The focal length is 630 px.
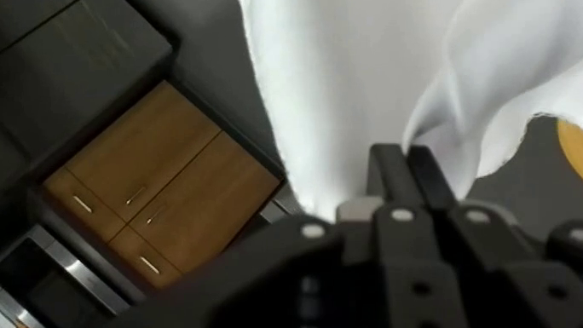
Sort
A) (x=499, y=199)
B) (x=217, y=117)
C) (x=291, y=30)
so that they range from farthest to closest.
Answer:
(x=217, y=117)
(x=499, y=199)
(x=291, y=30)

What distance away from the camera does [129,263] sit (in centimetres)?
241.3

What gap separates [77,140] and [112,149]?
317 millimetres

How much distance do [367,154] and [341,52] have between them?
0.03m

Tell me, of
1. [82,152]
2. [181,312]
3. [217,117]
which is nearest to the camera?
[181,312]

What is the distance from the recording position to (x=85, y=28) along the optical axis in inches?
87.55

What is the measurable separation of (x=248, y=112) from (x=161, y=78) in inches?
16.75

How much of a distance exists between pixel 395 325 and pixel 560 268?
0.03 m

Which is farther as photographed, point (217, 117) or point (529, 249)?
point (217, 117)

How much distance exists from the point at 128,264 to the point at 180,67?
2.628ft

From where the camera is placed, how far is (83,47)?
7.240 feet

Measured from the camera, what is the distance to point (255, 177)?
270.0cm

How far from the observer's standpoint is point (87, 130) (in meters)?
2.25

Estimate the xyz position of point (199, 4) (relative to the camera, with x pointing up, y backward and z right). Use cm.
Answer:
(56.5, -217.8, -32.4)

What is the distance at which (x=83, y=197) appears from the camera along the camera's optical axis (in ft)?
7.98

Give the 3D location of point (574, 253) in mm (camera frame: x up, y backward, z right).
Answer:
(-16, -117, 52)

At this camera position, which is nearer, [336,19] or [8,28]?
[336,19]

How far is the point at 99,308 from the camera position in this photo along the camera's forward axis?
260.0 centimetres

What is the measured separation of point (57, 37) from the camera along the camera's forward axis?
7.101 feet

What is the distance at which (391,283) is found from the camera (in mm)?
98

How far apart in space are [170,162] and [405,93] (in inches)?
97.38

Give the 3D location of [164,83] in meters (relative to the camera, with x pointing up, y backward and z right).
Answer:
(0.350, -2.669, -0.543)

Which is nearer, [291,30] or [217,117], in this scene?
[291,30]
